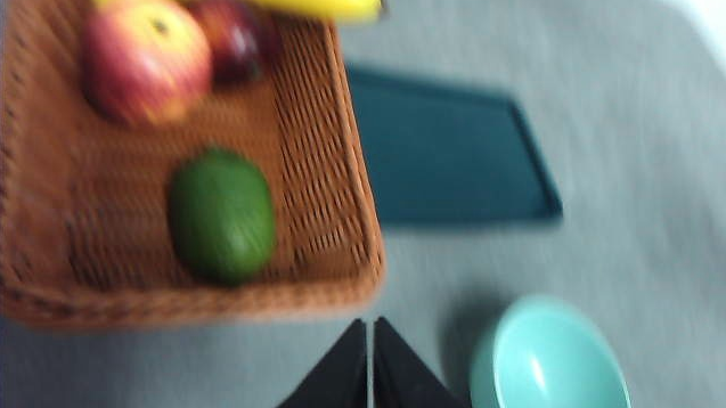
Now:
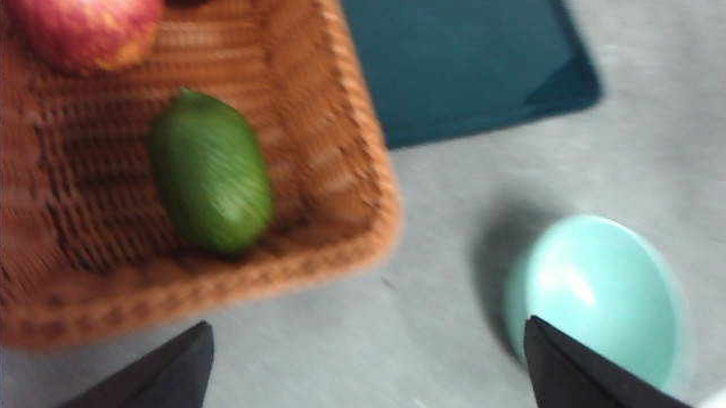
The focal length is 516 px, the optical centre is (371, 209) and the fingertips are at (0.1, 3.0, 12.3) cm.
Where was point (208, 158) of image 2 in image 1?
[229, 196]
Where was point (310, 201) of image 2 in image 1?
[301, 255]
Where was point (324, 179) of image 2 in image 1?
[317, 234]
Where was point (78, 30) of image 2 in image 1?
[142, 82]
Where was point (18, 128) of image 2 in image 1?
[62, 154]
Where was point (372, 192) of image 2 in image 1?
[361, 243]
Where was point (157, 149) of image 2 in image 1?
[185, 187]
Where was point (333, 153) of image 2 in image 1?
[329, 211]
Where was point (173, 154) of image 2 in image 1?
[200, 189]
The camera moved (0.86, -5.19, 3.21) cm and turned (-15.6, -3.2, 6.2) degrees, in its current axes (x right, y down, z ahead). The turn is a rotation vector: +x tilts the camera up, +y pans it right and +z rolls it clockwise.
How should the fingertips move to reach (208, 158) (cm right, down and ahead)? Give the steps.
Same point in image 1: (229, 196)
Lens distortion: small
Corrected for the turn = (229, 196) rotated by (15.6, 3.2, -6.2) degrees = (246, 67)
Parallax in y = 67 - 158 = -91 px
Pixels from centre = 67 - 209 = -142 px
Depth = (focal length * move down - pixels from centre * move ahead) / parallax = (516 * (-5.19) - (-142) * 3.21) / (-91) = (-2678.04 - (-455.82)) / (-91) = -2222.22 / (-91) = 24.4 cm
Right of the camera = (x - centre x) * depth / focal length = (208 - 371) * 24.4 / 516 = -7.7 cm
Down from the camera = (y - centre y) * depth / focal length = (158 - 209) * 24.4 / 516 = -2.4 cm
Offset = (right, down, depth) - fingertips = (-7.7, -2.4, 24.4) - (0.1, 3.0, 12.3) = (-7.8, -5.4, 12.1) cm
Is that point where the fingertips would close? no
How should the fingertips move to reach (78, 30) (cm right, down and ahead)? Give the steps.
Same point in image 1: (142, 82)
Lens distortion: small
Corrected for the turn = (142, 82) rotated by (15.6, 3.2, -6.2) degrees = (133, -49)
Parallax in y = -49 - 30 = -79 px
Pixels from centre = -49 - 209 = -258 px
Depth = (focal length * move down - pixels from centre * move ahead) / parallax = (516 * (-5.19) - (-258) * 3.21) / (-79) = (-2678.04 - (-828.18)) / (-79) = -1849.86 / (-79) = 23.4 cm
Right of the camera = (x - centre x) * depth / focal length = (78 - 371) * 23.4 / 516 = -13.3 cm
Down from the camera = (y - centre y) * depth / focal length = (30 - 209) * 23.4 / 516 = -8.1 cm
Offset = (right, down, depth) - fingertips = (-13.3, -8.1, 23.4) - (0.1, 3.0, 12.3) = (-13.4, -11.1, 11.1) cm
Is that point where the fingertips would close? no
